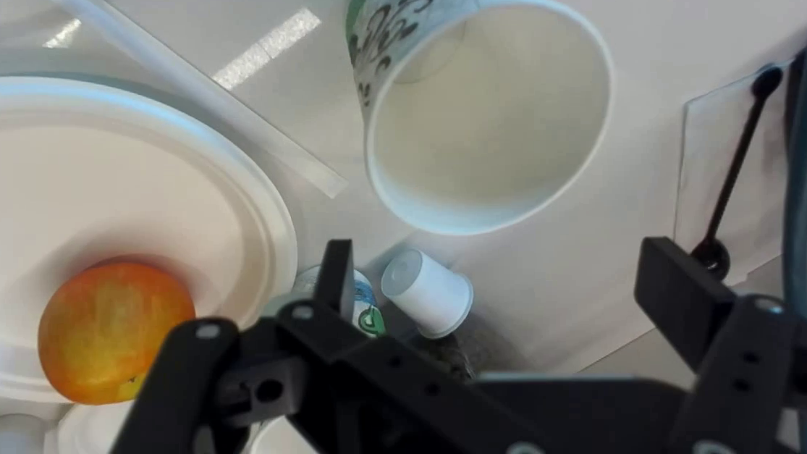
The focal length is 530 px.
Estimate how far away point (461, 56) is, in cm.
28.0
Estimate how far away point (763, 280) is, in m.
0.503
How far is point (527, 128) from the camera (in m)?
0.215
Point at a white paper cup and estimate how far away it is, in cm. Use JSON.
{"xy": [483, 74], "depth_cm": 26.3}
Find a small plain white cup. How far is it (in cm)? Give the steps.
Position in the image: (428, 289)
Endpoints: (397, 256), (460, 324)
Size in the image = √((460 − 397)² + (324 − 256)²) = 93 px
Physical size ≈ 6.2 cm
Depth = focal length × physical size ÷ size in the image = 530 × 6.2 ÷ 93 = 35.3 cm
